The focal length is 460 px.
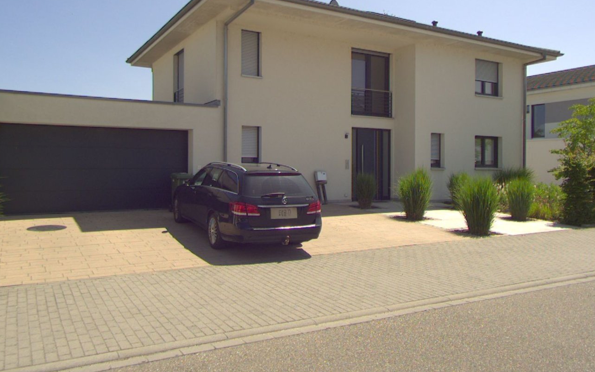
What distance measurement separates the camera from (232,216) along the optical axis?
737 cm

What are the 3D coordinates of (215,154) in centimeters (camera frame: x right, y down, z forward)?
(-245, -88, 1339)

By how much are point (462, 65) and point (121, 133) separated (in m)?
12.7

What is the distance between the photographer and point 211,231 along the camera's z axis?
828 centimetres

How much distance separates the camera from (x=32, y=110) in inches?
419

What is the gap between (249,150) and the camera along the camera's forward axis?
1420 centimetres

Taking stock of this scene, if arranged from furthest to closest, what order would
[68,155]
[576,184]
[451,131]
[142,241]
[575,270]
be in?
[451,131], [576,184], [68,155], [142,241], [575,270]

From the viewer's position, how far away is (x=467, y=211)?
11284mm

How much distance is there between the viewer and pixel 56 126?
1134 cm

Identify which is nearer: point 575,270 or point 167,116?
point 575,270

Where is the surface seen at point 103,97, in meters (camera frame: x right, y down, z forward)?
(-5.11, -2.23, 11.51)

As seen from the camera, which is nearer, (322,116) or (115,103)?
(115,103)

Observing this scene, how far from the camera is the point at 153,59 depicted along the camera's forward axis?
60.6 feet

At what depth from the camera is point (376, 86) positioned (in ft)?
58.3

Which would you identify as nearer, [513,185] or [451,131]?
[513,185]

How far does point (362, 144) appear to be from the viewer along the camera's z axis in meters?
16.7

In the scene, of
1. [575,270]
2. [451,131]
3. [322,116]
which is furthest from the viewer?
[451,131]

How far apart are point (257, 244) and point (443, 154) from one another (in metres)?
10.9

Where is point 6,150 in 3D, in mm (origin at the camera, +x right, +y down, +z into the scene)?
(-7243, -843, 10718)

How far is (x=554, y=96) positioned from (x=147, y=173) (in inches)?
1051

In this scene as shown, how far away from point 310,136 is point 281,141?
1140 millimetres

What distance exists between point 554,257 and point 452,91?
10.1 meters

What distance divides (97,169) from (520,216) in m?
12.0
